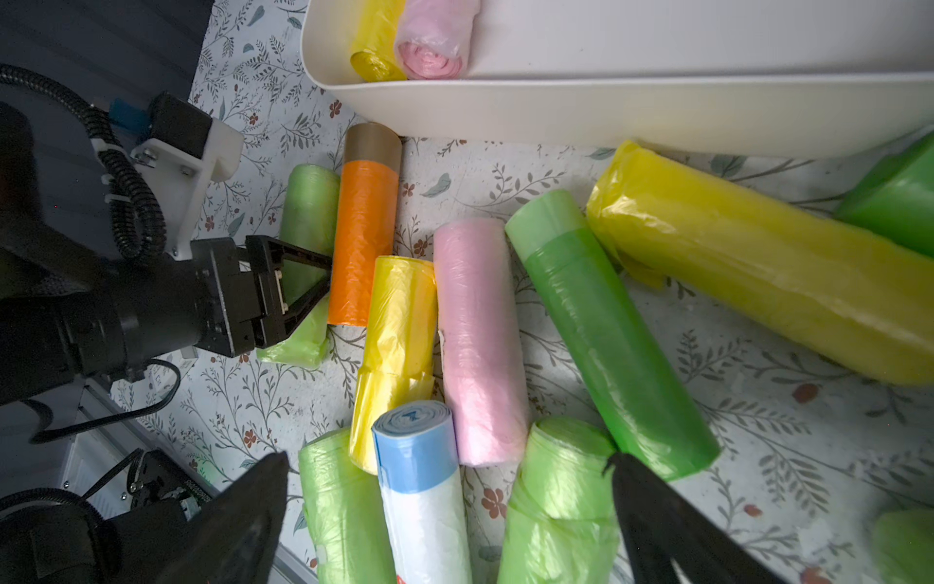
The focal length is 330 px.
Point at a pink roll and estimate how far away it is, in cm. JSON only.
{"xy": [478, 325], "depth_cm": 18.8}
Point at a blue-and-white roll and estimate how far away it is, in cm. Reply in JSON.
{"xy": [413, 432], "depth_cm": 17.4}
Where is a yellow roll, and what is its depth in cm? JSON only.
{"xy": [838, 288], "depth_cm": 13.0}
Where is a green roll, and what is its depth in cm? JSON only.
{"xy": [647, 408], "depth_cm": 15.5}
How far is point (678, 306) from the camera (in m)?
0.19
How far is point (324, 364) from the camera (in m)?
0.29
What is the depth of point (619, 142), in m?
0.19
